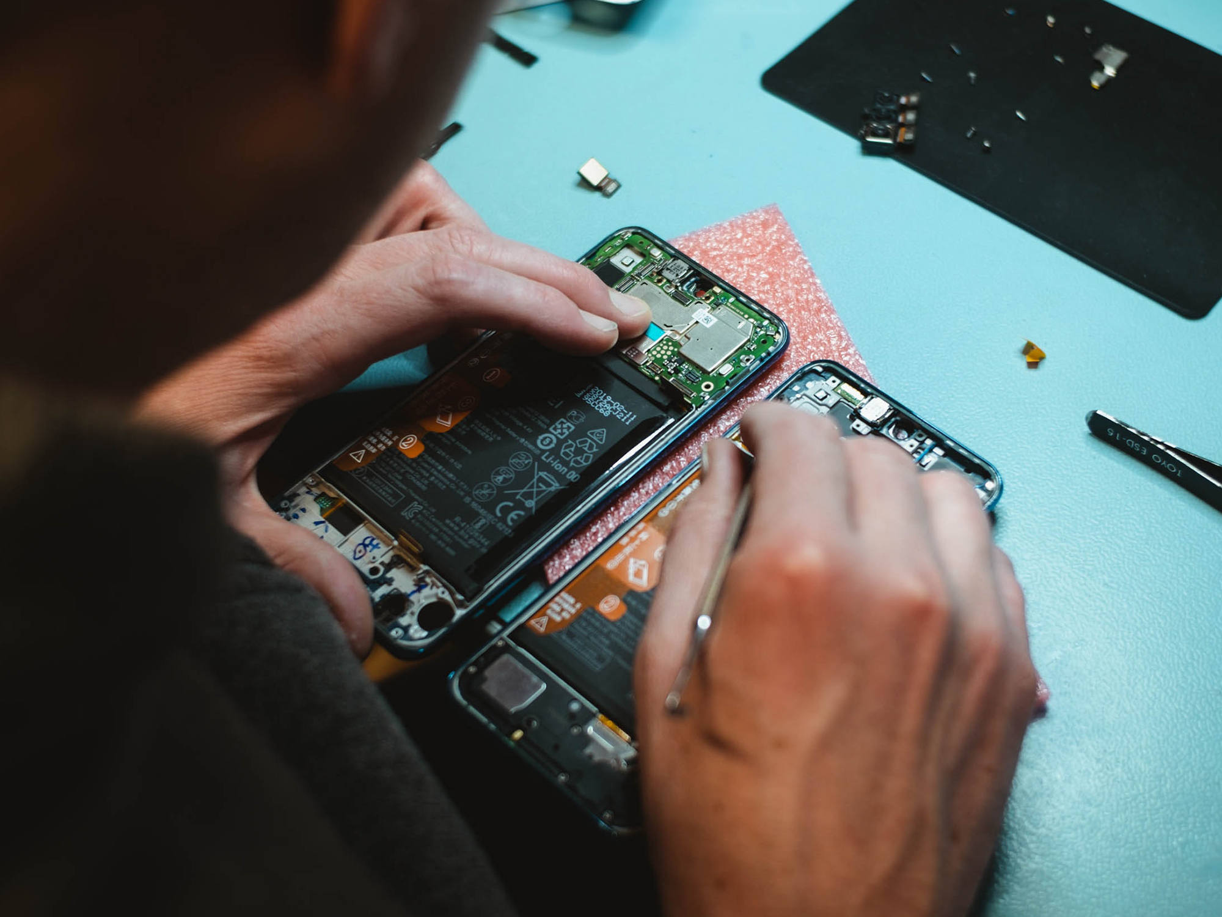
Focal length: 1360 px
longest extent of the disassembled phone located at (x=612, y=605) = 149 mm
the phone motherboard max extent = 63 mm
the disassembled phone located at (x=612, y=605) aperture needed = 79 mm
